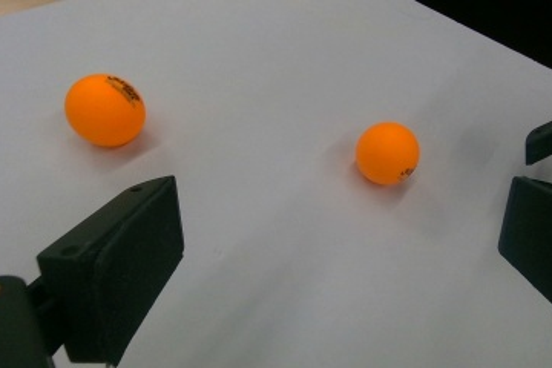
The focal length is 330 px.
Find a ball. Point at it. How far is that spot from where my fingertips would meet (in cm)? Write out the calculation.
Where the fingertips would meet: at (335, 203), depth ≈ 11.2 cm
Ball: at (105, 105), depth ≈ 17.6 cm
Ahead = object depth - fingertip depth = 17.6 - 11.2 = 6.4 cm
Right of the fingertips ≈ -11.6 cm
Down from the fingertips ≈ -4.8 cm
Distance = sqrt(ahead^2 + right^2 + down^2) = sqrt(6.4^2 + (-11.6)^2 + (-4.8)^2) = 14.1 cm
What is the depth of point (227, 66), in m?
0.266
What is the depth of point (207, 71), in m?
0.258
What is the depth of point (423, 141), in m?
0.263
